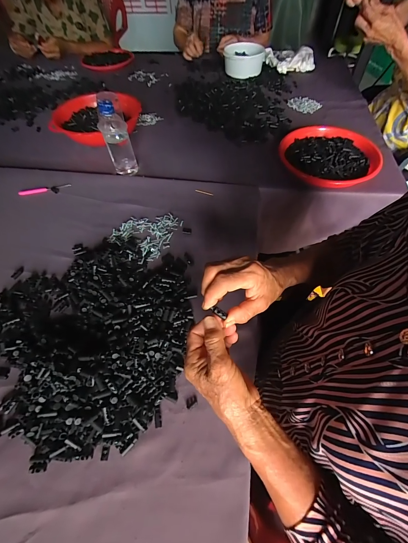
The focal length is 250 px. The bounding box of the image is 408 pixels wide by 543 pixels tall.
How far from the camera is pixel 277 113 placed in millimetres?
825

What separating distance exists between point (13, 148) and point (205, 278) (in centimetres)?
86.5

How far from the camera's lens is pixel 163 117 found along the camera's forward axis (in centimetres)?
85.2

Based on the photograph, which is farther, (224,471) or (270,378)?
(270,378)

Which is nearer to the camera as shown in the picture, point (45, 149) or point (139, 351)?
point (139, 351)

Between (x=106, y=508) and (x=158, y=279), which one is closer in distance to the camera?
(x=106, y=508)

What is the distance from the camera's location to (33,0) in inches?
50.46

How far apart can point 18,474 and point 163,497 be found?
184 mm

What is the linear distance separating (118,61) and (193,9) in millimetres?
444

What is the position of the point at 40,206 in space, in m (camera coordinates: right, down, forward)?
(-0.386, -0.155, 0.603)

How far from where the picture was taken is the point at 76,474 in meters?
0.325

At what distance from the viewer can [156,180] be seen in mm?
641

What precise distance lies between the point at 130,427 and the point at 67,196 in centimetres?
53.7

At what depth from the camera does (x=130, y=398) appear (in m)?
0.352

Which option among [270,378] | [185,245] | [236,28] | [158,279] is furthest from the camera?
[236,28]

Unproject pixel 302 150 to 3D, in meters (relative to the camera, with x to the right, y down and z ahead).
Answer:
(0.276, -0.341, 0.683)

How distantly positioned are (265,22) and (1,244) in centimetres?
137.8

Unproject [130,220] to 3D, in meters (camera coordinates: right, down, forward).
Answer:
(-0.162, -0.114, 0.557)

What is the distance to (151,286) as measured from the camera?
0.441m

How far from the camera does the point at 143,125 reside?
0.847 meters

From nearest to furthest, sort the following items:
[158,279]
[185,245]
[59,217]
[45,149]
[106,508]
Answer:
1. [106,508]
2. [158,279]
3. [185,245]
4. [59,217]
5. [45,149]

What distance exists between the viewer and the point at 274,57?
41.26 inches

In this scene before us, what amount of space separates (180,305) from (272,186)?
1.318ft
